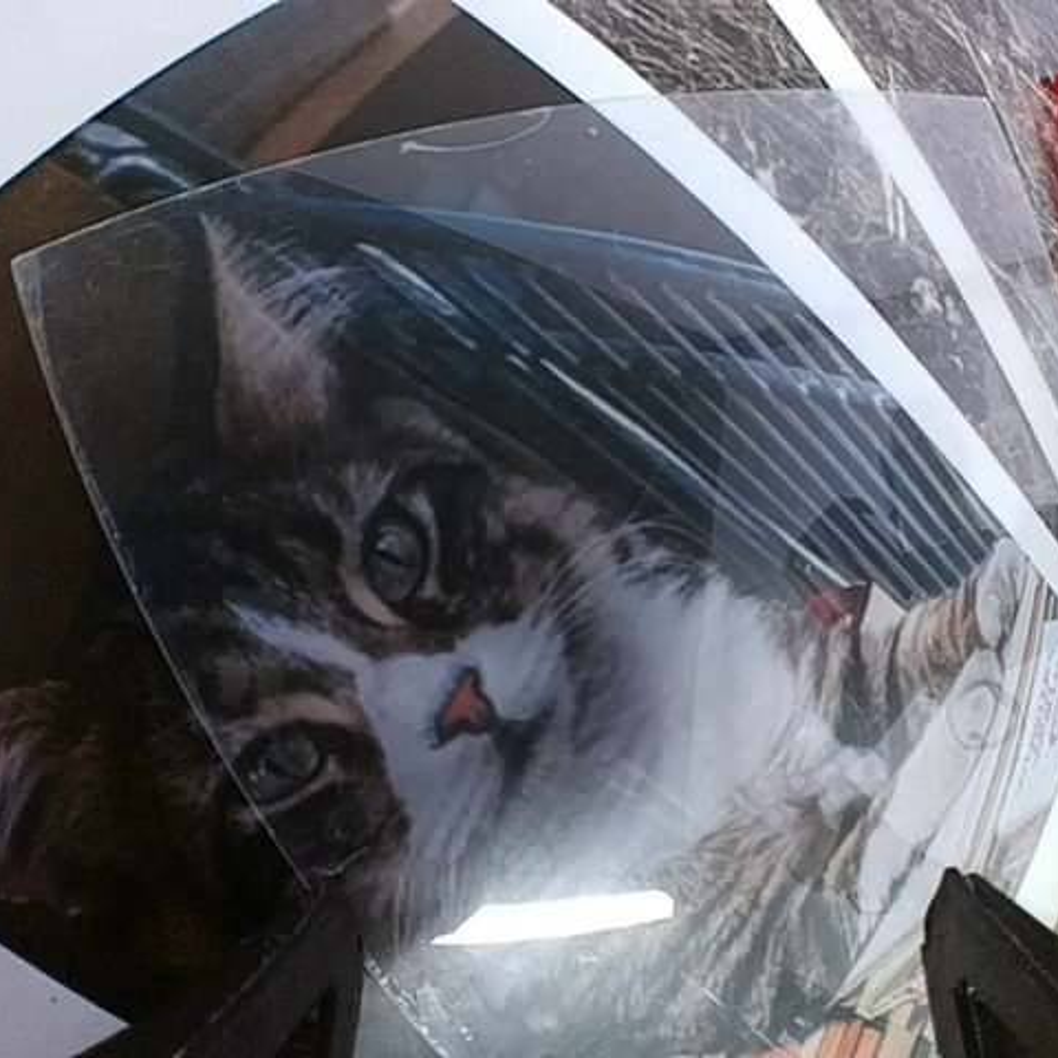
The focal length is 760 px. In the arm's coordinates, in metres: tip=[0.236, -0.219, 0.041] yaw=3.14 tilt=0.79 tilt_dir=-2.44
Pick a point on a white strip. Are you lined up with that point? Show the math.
White strip: pixel (697, 177)
Spot straight below the gripper: (540, 871)
Error right in the picture ≈ 0.037 m
Error up in the picture ≈ 0.128 m
Picture right, in the arm's axes = (cos(yaw), sin(yaw)) = (cos(3.14), sin(3.14)) = (-1.000, 0.002)
Picture up, in the arm's axes = (-sin(yaw), cos(yaw)) = (-0.002, -1.000)
Move = error right × picture right + error up × picture up = 0.037 × (-1.000, 0.002) + 0.128 × (-0.002, -1.000) = (-0.037, -0.128) m
New position = tip + move = (0.236, -0.219) + (-0.037, -0.128) = (0.199, -0.347) m
Length of the move = √((-0.037)² + (-0.128)²) = 0.133 m
Lined up (within 0.02 m)? 0.133 ≥ 0.02, so no
